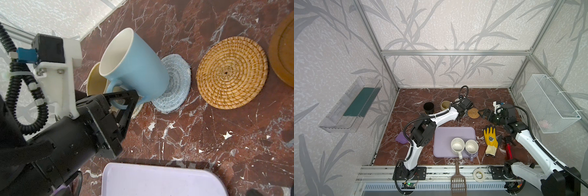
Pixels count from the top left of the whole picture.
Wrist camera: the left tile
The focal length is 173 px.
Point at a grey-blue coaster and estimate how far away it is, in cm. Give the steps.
Pixel: (175, 92)
Edges: (166, 113), (180, 55)
Size in pixels = √((180 - 166)² + (113 - 55)²) = 60 px
Actual size ≈ 10.9 cm
Depth = focal length × actual size / size in pixels = 173 × 10.9 / 60 = 31.4 cm
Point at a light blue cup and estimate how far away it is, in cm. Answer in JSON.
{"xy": [137, 68], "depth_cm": 25.5}
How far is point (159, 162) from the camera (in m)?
0.33
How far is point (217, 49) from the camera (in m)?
0.28
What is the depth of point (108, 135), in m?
0.19
